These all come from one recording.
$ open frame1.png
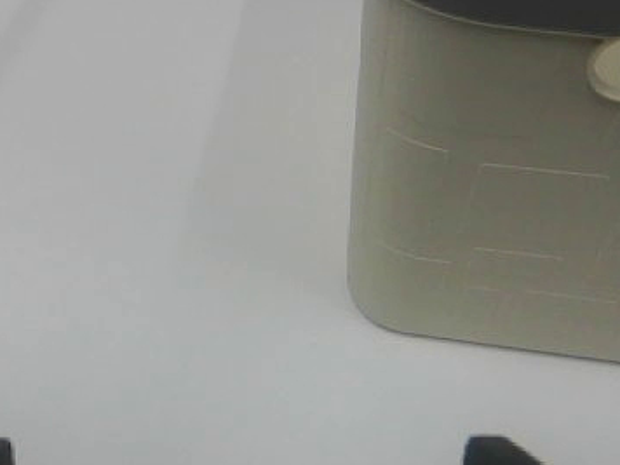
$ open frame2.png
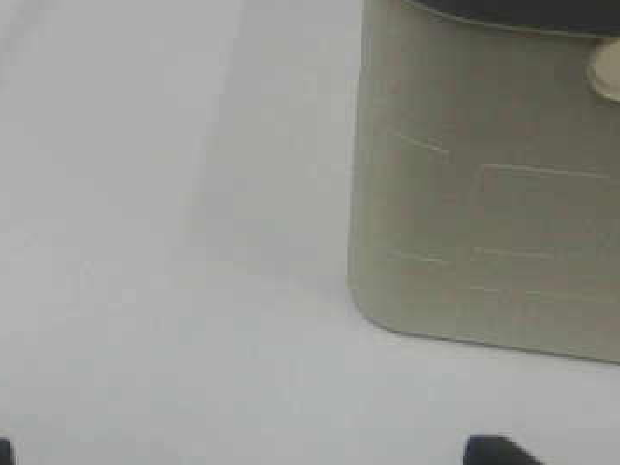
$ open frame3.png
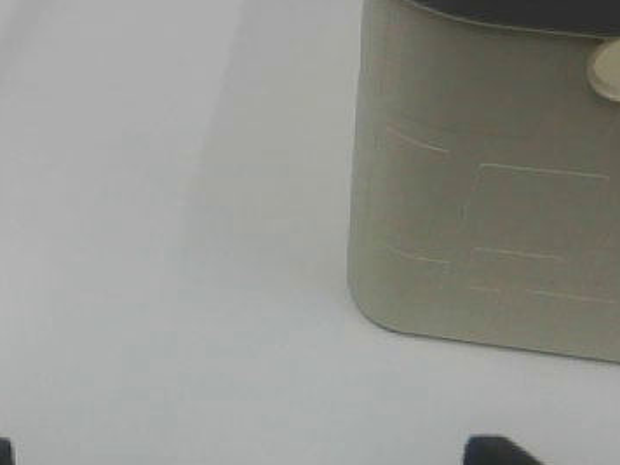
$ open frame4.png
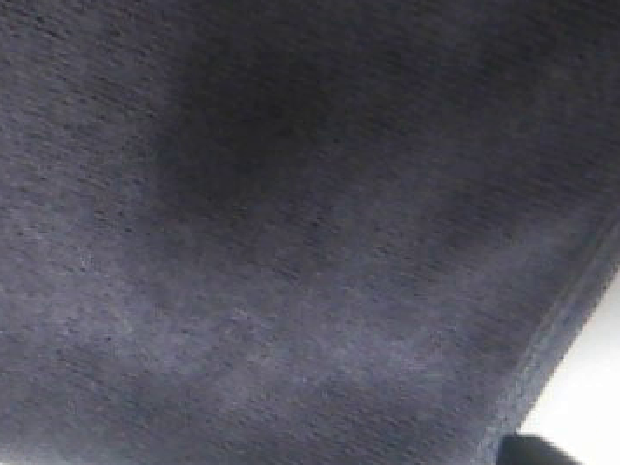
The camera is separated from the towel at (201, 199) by 6 inches.
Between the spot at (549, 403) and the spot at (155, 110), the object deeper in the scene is the spot at (549, 403).
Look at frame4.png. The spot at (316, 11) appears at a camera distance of 5 inches.
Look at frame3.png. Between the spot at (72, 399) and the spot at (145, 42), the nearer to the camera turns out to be the spot at (72, 399).
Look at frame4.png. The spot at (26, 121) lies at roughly 6 inches from the camera.
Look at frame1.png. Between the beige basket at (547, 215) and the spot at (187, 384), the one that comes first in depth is the beige basket at (547, 215).
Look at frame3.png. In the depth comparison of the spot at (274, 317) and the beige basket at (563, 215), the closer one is the beige basket at (563, 215).
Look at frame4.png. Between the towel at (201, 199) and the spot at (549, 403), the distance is 3 inches.
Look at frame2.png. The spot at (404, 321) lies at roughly 17 inches from the camera.
